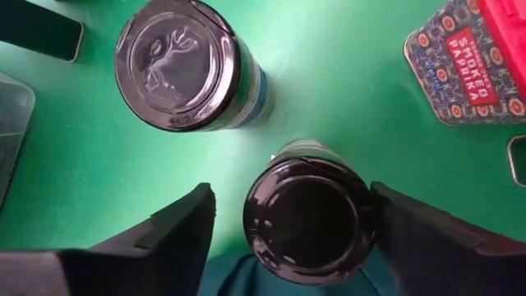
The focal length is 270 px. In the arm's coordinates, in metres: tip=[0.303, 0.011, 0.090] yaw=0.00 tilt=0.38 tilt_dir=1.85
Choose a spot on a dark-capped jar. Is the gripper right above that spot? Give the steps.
Dark-capped jar: pixel (308, 218)
Spot straight below the gripper: (290, 196)
Error right in the picture ≈ 0.006 m
Error up in the picture ≈ -0.003 m
Picture right, in the arm's axes = (cos(yaw), sin(yaw)) = (cos(0.00), sin(0.00)) = (1.000, 0.000)
Picture up, in the arm's axes = (-sin(yaw), cos(yaw)) = (0.000, 1.000)
Move = error right · picture right + error up · picture up = 0.006 · (1.000, 0.000) + (-0.003) · (0.000, 1.000) = (0.006, -0.003) m
Target = tip + move = (0.303, 0.011) + (0.006, -0.003) = (0.309, 0.008) m
Length of the move = √(0.006² + (-0.003)²) = 0.007 m
Lined up (within 0.02 m)? 0.007 < 0.02, so yes
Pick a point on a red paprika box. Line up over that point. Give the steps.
Red paprika box: pixel (476, 67)
Spot straight below the gripper: (290, 196)
Error right in the picture ≈ 0.082 m
Error up in the picture ≈ 0.056 m
Picture right, in the arm's axes = (cos(yaw), sin(yaw)) = (cos(0.00), sin(0.00)) = (1.000, 0.000)
Picture up, in the arm's axes = (-sin(yaw), cos(yaw)) = (0.000, 1.000)
Move = error right · picture right + error up · picture up = 0.082 · (1.000, 0.000) + 0.056 · (0.000, 1.000) = (0.082, 0.056) m
Target = tip + move = (0.303, 0.011) + (0.082, 0.056) = (0.385, 0.067) m
Length of the move = √(0.082² + 0.056²) = 0.099 m
Lined up already (within 0.02 m)? 0.099 ≥ 0.02, so no
